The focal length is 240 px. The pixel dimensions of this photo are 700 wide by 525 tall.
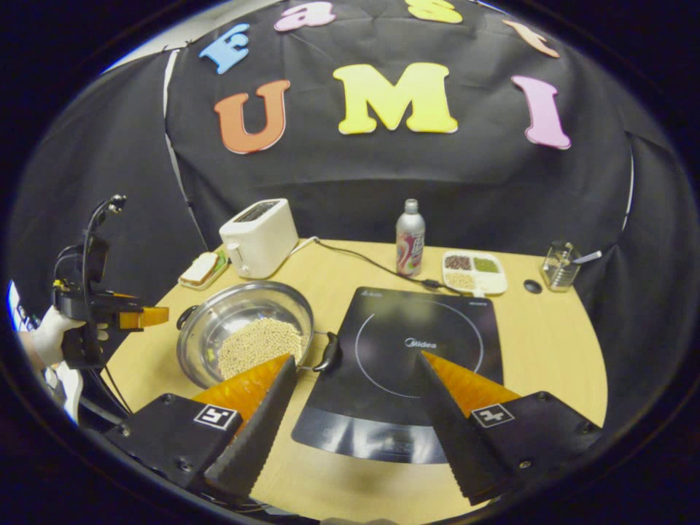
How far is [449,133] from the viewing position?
1.745 feet

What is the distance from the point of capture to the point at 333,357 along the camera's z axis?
315 mm

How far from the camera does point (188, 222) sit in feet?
2.828

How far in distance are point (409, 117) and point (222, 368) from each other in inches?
32.23

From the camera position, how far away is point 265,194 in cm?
80.8

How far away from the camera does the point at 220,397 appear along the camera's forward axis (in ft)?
0.266

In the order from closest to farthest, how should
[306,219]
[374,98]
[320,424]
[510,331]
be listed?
1. [320,424]
2. [510,331]
3. [374,98]
4. [306,219]

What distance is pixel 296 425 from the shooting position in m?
0.240

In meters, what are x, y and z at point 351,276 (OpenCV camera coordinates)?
(0.003, 0.039, 0.571)

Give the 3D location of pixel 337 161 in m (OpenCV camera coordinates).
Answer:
(-0.041, -0.363, 0.684)

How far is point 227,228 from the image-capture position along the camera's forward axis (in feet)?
1.747

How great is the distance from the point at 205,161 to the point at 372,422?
107.9 cm

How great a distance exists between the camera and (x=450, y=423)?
0.071 metres

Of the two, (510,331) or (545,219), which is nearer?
(510,331)

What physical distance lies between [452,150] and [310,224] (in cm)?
55.9

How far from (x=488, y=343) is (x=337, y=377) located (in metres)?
0.235

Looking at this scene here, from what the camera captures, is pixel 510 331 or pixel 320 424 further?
pixel 510 331

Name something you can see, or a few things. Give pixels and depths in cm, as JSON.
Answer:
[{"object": "white toaster", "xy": [259, 237], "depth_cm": 53.5}, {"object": "cooktop", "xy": [405, 351], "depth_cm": 32.1}]
